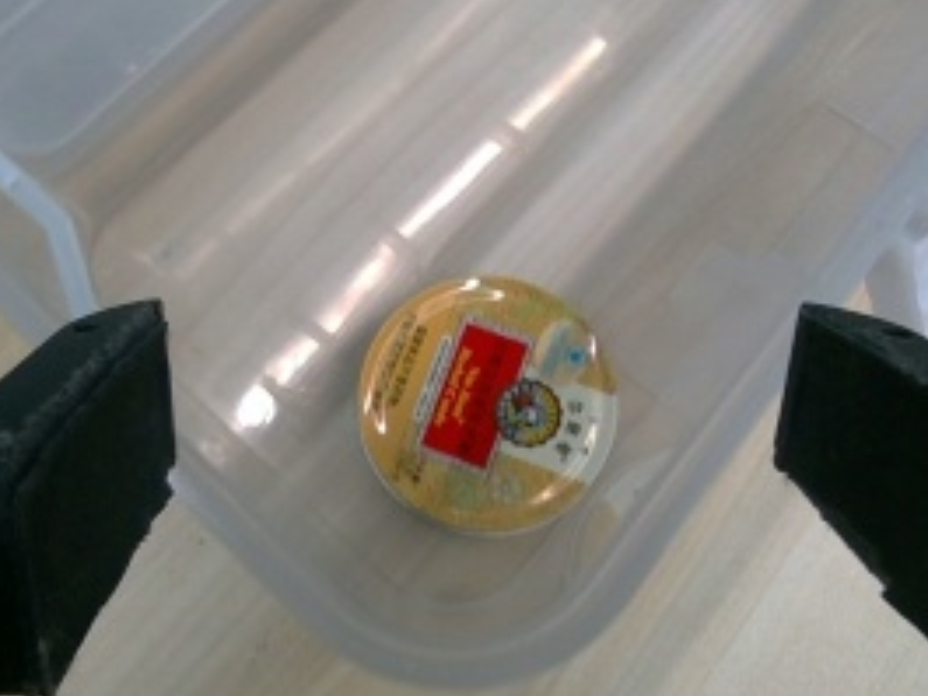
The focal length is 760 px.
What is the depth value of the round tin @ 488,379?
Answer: about 207 millimeters
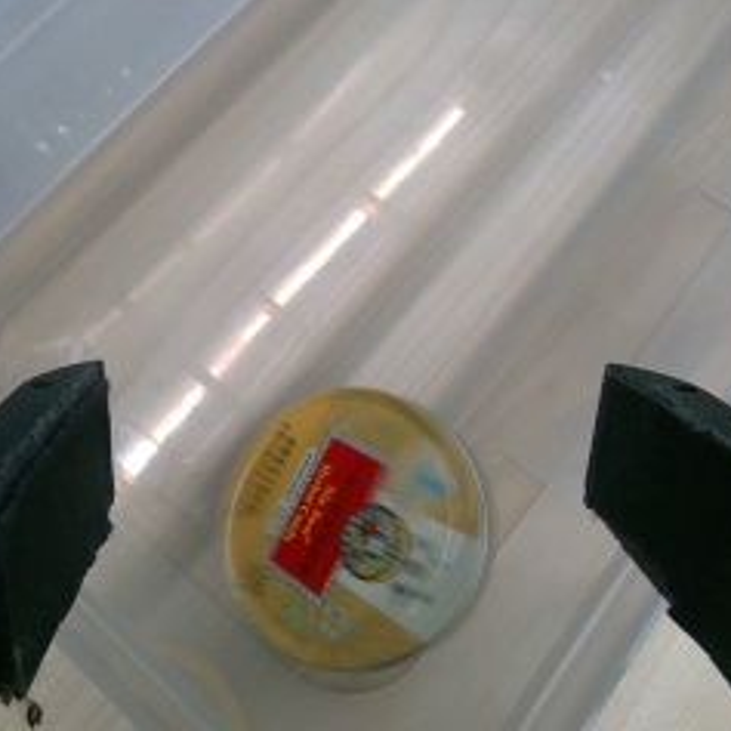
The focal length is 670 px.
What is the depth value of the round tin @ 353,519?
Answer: about 184 millimeters
